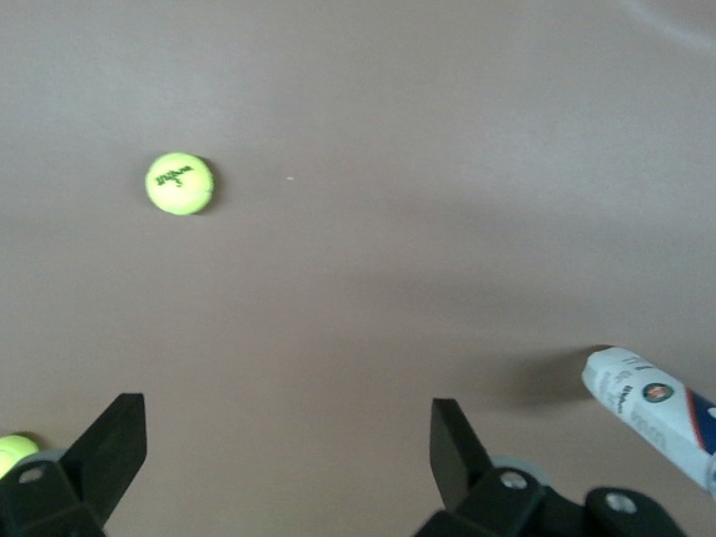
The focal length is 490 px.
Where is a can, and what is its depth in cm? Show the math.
Position in the image: (655, 412)
Opposite edges: (643, 439), (686, 388)
Span in the image = √((686 - 643)² + (439 - 388)²) = 67 px
Actual span ≈ 6.9 cm
Depth = focal length · actual span / span in the image = 490 · 6.9 / 67 = 50.5 cm
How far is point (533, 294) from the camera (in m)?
0.610
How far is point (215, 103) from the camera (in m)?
0.563
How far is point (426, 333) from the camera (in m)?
0.617
